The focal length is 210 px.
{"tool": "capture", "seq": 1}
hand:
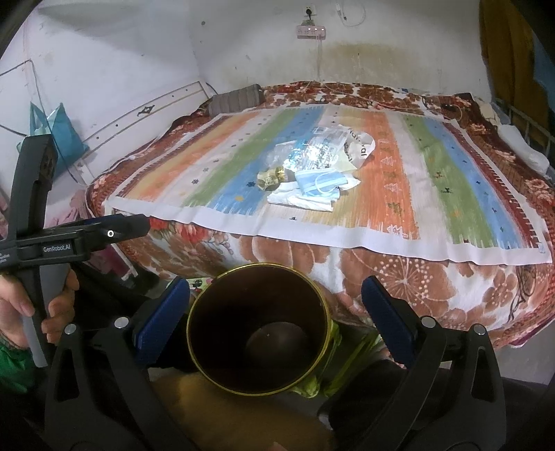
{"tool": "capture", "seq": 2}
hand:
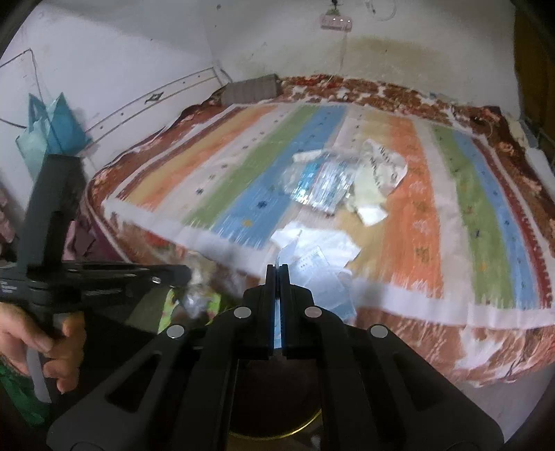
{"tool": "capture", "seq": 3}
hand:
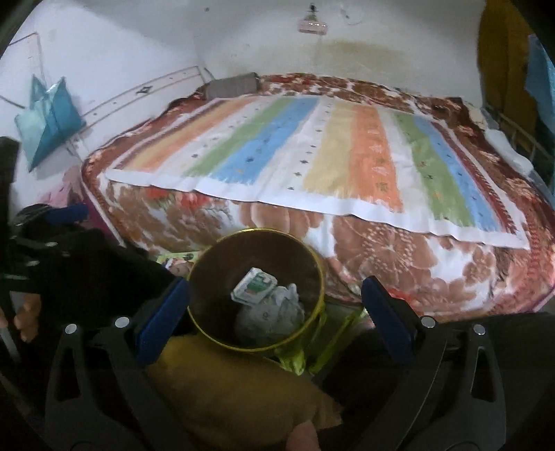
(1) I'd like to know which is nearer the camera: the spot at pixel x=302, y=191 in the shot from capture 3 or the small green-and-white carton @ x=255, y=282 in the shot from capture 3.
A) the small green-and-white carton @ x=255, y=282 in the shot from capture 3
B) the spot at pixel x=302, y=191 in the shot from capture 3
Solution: B)
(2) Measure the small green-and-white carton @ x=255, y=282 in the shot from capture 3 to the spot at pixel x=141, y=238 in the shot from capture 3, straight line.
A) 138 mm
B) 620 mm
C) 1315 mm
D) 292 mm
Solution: B)
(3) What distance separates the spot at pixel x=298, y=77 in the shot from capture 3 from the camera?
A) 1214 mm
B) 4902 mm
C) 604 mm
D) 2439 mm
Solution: A)
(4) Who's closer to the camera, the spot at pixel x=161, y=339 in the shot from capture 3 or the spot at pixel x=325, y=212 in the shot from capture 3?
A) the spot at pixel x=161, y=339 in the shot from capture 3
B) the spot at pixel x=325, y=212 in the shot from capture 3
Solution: A)
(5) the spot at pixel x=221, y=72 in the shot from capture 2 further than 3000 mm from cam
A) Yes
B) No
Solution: B)
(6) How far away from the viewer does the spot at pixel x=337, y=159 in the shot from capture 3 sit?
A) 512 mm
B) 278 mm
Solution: A)
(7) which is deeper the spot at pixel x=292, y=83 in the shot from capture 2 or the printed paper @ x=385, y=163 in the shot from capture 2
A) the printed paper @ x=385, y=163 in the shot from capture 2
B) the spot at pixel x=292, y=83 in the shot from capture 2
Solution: B)
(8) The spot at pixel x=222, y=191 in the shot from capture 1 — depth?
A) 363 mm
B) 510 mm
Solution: B)
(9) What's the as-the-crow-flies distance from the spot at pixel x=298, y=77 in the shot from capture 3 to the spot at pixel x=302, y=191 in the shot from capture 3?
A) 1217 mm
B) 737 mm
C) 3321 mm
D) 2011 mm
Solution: A)
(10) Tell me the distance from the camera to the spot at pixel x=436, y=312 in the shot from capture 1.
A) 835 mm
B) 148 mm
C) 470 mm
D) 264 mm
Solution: D)
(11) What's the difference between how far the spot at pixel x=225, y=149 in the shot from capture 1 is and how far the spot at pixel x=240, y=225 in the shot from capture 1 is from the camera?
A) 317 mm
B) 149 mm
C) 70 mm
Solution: A)
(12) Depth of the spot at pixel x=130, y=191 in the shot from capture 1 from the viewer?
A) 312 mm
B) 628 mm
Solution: B)
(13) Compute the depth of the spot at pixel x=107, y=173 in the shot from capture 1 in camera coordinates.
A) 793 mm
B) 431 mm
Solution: A)
